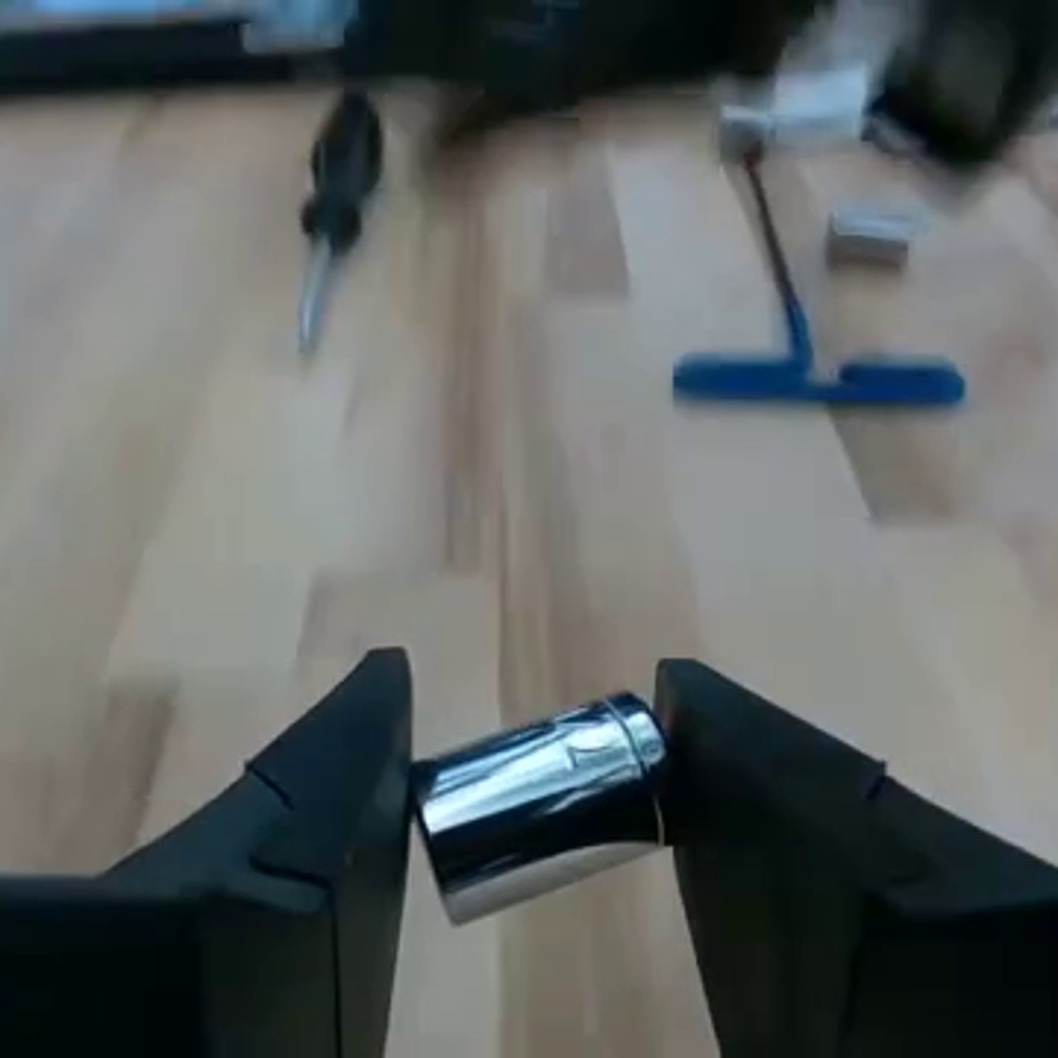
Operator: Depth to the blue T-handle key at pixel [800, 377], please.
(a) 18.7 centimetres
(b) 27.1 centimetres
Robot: b
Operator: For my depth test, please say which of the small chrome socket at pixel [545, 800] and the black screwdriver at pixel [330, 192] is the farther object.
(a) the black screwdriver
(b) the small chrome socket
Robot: a
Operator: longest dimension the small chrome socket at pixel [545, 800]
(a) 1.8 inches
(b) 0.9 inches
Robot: b
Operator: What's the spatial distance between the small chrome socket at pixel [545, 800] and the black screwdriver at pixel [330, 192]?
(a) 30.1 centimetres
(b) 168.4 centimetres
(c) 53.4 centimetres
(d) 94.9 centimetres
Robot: a
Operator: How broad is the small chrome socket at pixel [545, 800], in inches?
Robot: 0.6 inches
